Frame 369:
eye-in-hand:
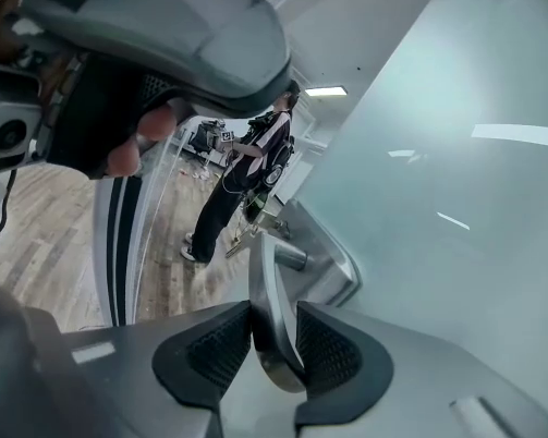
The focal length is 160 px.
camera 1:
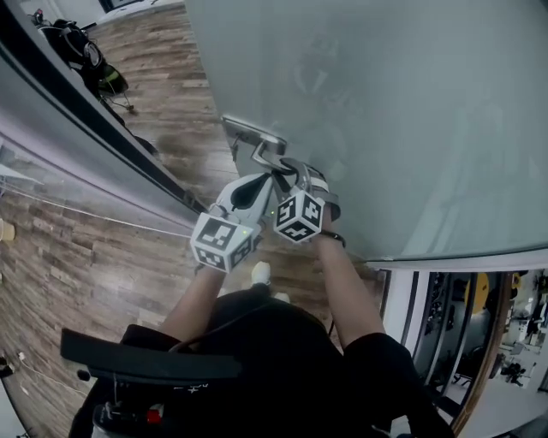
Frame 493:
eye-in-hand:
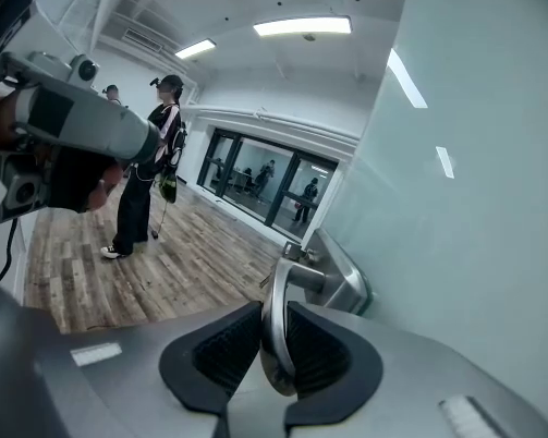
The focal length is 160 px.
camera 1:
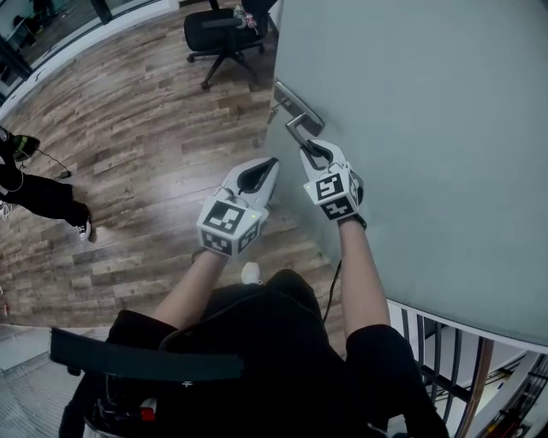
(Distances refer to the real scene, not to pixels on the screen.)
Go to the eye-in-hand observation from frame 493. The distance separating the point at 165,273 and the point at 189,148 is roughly 3.33 metres.
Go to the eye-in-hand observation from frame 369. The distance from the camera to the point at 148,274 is 0.96 metres.
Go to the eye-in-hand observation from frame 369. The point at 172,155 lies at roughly 2.77 metres from the camera.
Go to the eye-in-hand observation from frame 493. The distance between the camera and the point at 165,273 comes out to 1.20 metres.
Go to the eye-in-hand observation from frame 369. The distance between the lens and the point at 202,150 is 3.34 metres.
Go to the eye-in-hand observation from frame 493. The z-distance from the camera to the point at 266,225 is 3.02 metres.
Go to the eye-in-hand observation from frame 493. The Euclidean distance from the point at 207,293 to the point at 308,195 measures 2.15 metres.
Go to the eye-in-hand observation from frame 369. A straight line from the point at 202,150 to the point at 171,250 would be 2.81 metres long.
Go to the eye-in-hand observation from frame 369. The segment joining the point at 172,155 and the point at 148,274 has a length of 2.65 metres.
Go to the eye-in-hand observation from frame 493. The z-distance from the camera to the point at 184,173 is 3.60 metres.
